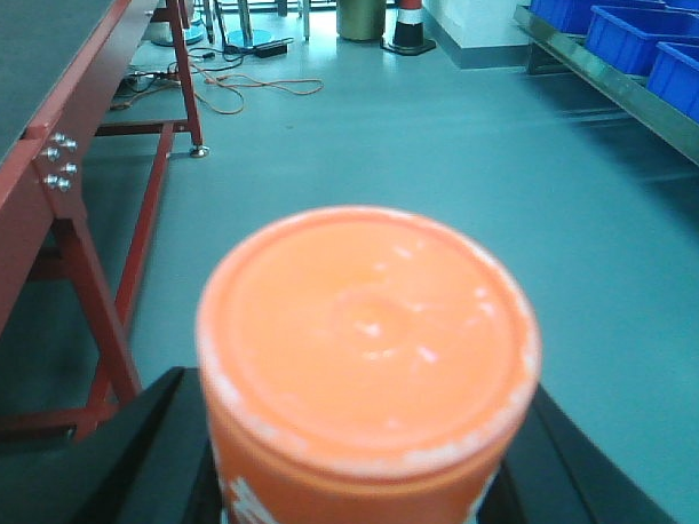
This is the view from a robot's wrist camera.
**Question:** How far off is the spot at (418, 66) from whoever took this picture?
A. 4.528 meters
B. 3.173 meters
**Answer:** B. 3.173 meters

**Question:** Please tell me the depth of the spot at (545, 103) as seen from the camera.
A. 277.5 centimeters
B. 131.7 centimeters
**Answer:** A. 277.5 centimeters

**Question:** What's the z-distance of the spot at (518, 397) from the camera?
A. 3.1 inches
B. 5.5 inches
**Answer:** A. 3.1 inches

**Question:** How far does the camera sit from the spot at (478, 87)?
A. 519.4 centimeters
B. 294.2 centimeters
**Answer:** B. 294.2 centimeters

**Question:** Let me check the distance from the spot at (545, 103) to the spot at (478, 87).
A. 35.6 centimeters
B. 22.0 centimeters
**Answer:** A. 35.6 centimeters

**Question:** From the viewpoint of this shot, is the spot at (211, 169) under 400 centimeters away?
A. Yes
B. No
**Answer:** A. Yes

